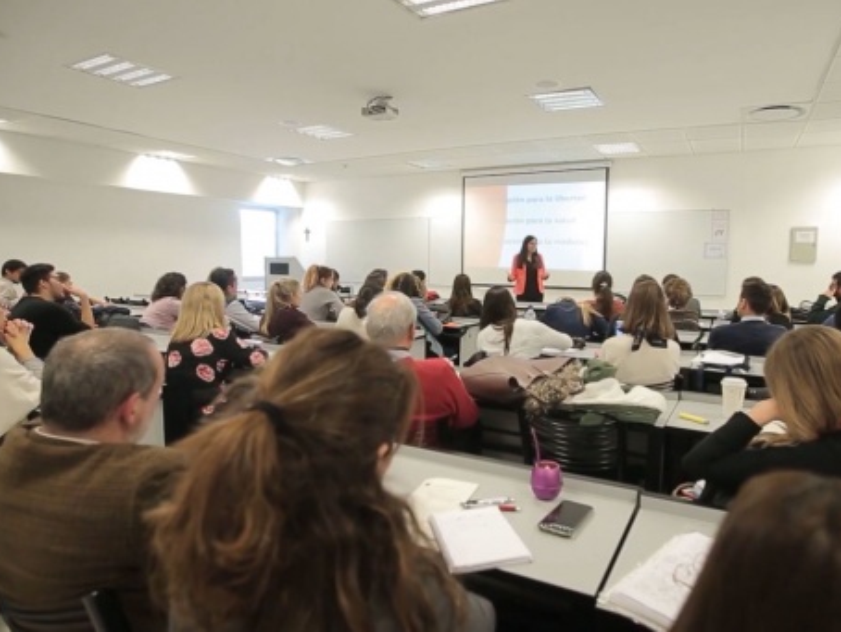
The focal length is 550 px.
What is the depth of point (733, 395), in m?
2.328
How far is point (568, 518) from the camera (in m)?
1.520
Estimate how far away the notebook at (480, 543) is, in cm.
140.0
